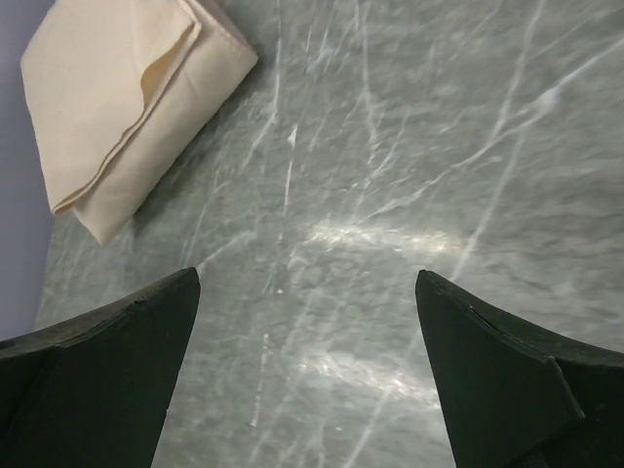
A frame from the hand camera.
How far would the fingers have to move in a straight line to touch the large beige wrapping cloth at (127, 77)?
16.3 inches.

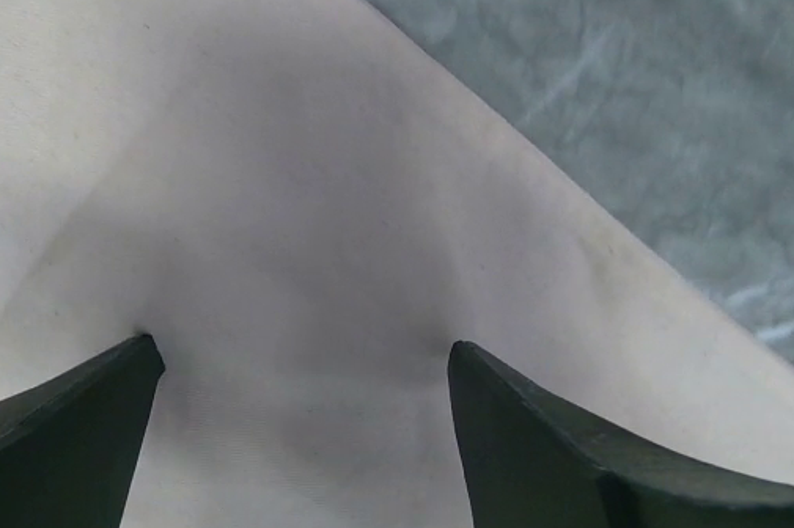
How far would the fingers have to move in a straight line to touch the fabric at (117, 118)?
2.7 inches.

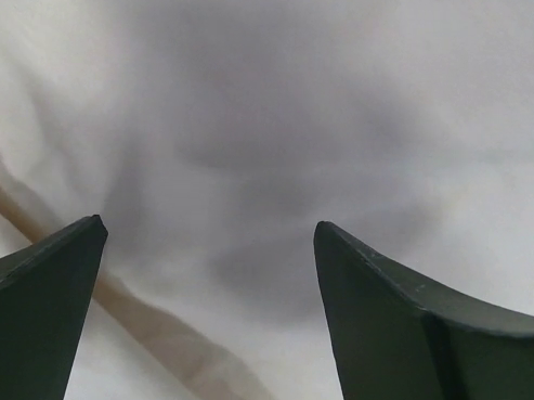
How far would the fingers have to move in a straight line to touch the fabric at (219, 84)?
2.0 inches.

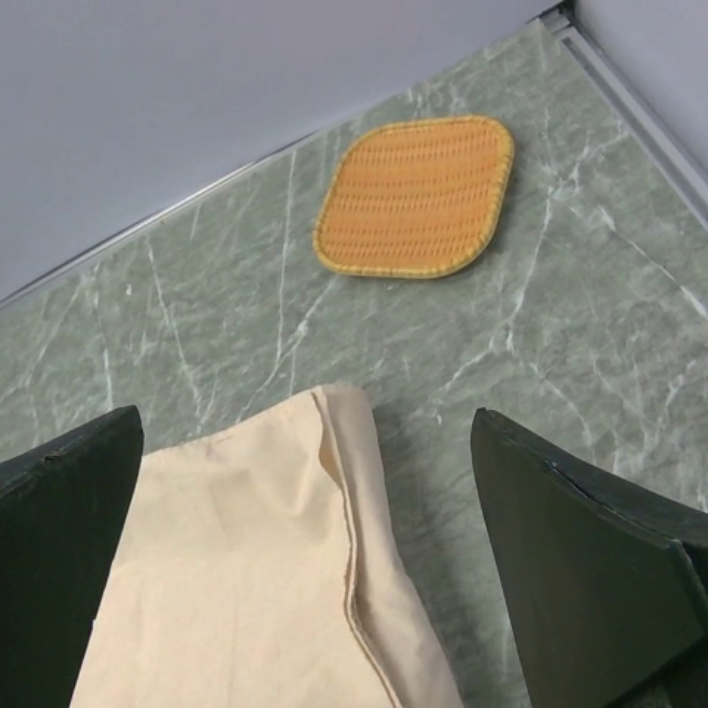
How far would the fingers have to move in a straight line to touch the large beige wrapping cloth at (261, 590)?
13.7 inches.

